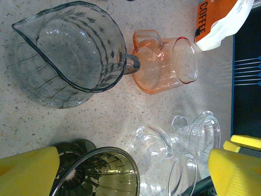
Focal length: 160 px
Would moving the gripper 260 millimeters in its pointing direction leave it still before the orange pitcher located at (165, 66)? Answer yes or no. No.
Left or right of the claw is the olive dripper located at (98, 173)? Left.
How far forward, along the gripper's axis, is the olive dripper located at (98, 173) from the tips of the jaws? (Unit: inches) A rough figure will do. 3 inches.
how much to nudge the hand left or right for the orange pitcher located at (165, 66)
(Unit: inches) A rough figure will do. Right: 2 inches.
